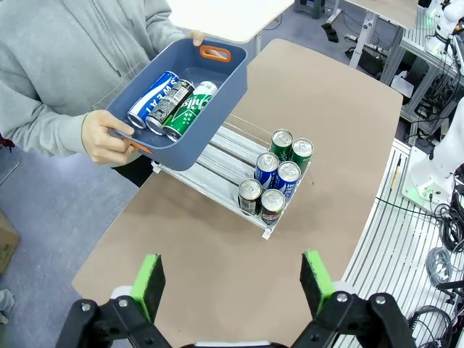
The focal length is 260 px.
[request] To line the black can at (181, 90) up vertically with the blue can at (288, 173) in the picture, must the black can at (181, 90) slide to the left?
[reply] No
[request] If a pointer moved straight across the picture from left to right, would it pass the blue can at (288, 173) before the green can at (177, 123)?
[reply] No
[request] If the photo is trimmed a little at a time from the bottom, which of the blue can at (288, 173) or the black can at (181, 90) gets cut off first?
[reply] The blue can
